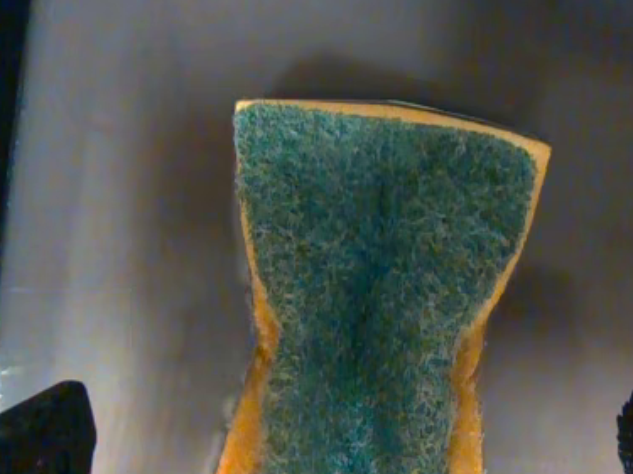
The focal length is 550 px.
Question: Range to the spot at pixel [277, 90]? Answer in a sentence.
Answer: The spot at pixel [277, 90] has a depth from the camera of 11.4 centimeters.

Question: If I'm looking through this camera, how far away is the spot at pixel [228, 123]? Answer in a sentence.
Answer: Seen from the camera, the spot at pixel [228, 123] lies at a depth of 11.6 centimeters.

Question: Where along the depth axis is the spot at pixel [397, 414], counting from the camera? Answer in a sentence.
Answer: The range from the camera to the spot at pixel [397, 414] is 8.6 centimeters.

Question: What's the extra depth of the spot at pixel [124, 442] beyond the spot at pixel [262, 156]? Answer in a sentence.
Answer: Behind the spot at pixel [262, 156], at a greater camera distance, sits the spot at pixel [124, 442], by 3.8 centimeters.

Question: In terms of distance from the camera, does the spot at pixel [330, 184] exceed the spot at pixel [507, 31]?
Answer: no

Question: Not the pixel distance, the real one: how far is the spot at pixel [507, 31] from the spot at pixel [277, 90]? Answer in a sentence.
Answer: The estimated distance from the spot at pixel [277, 90] to the spot at pixel [507, 31] is 4.9 centimeters.

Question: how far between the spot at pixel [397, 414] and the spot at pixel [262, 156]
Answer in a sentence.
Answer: The real-world distance between the spot at pixel [397, 414] and the spot at pixel [262, 156] is approximately 4.6 centimeters.

